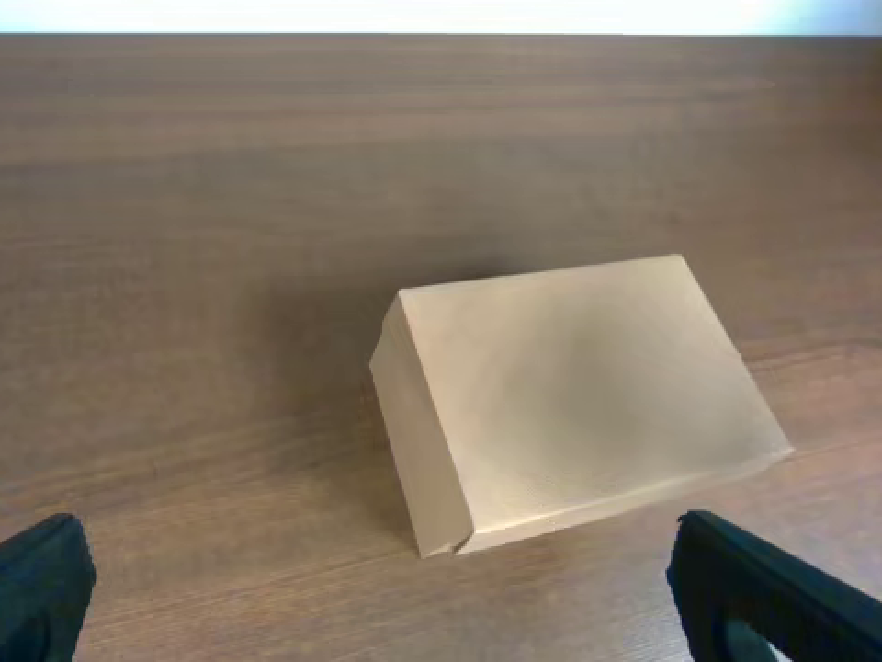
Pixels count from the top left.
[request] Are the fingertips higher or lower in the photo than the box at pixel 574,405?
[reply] Lower
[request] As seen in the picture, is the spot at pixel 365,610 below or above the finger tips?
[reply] Below
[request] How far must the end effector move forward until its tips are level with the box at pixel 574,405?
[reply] Around 19.5 cm
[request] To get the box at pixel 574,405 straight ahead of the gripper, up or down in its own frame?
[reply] Down
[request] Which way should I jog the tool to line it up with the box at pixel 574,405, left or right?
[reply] Right
